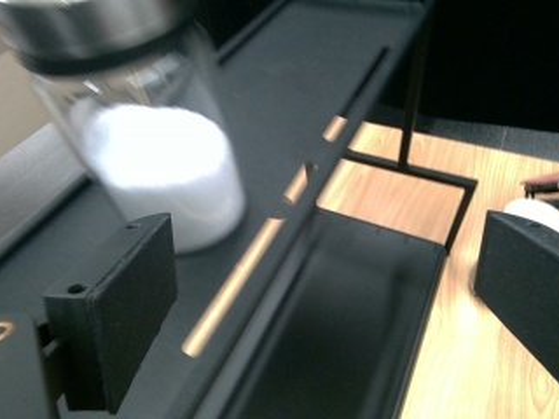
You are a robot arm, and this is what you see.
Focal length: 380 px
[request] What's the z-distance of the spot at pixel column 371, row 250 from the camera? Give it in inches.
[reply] 20.6 inches
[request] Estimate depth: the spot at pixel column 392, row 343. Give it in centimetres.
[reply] 43.6 centimetres
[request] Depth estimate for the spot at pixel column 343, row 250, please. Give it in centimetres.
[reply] 52.8 centimetres
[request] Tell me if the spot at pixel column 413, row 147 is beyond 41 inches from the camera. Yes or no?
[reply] no
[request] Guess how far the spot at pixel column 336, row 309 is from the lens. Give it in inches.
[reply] 18.5 inches
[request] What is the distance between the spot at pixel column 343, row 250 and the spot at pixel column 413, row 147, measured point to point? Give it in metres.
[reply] 0.256 metres
